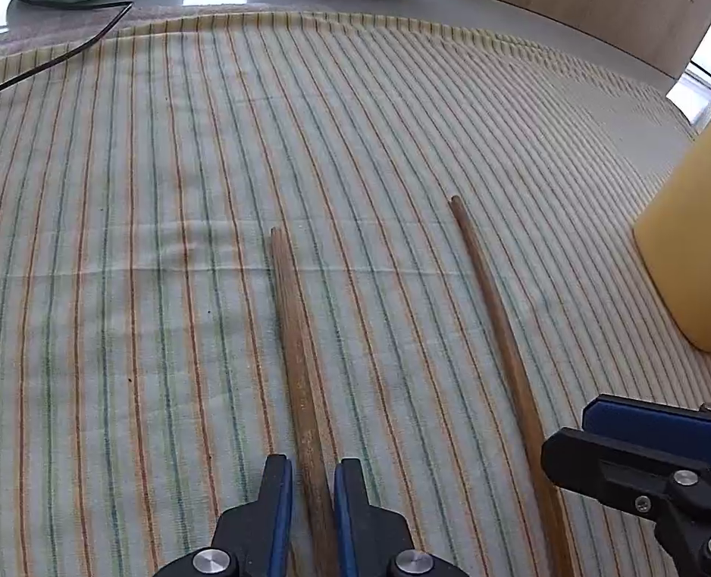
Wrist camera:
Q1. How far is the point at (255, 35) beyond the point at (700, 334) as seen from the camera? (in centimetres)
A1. Close to 5.4 centimetres.

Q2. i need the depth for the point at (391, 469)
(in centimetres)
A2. 12.9 centimetres, roughly.

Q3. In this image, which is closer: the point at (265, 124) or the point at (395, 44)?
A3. The point at (265, 124) is nearer.

